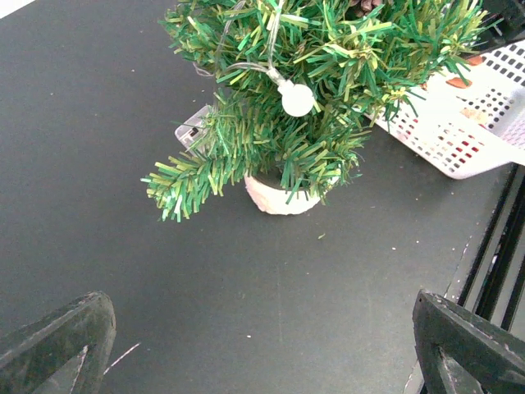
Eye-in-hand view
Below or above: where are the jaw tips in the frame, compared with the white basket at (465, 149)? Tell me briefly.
The jaw tips appear below the white basket at (465, 149) in the frame.
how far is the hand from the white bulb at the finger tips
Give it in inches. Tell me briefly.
approx 4.1 in
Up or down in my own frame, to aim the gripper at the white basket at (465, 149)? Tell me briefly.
Move the gripper down.
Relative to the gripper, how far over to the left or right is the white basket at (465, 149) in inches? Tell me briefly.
7.7 in right, approximately.
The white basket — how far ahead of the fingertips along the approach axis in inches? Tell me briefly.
9.4 in.
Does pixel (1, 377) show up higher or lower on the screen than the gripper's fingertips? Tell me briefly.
In the photo, pixel (1, 377) appears lower than the gripper's fingertips.
